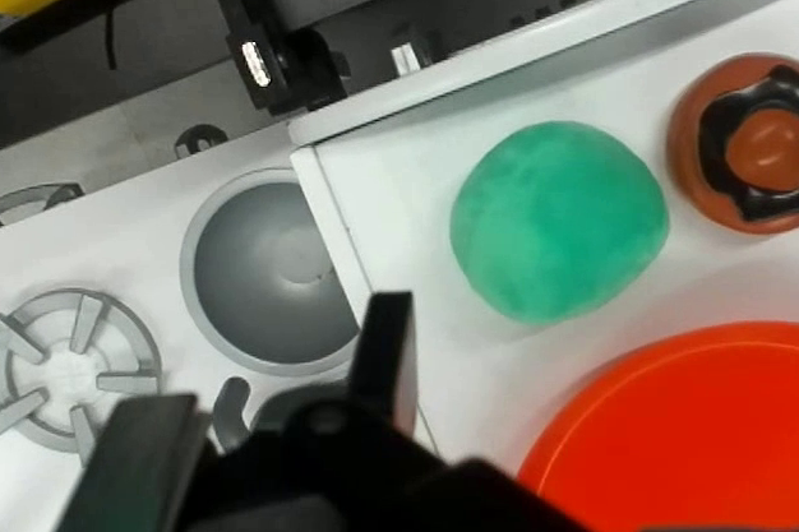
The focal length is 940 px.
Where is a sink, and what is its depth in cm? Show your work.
Pixel: (261, 276)
Edges: (220, 188), (297, 375)
Size in the image = sqrt((297 - 220)^2 + (375 - 188)^2) = 202 px
Physical size ≈ 15.7 cm
Depth = focal length * physical size / size in the image = 940 * 15.7 / 202 = 73.1 cm
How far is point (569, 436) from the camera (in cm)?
33.6
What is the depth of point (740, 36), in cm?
32.2
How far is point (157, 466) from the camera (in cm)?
10.3
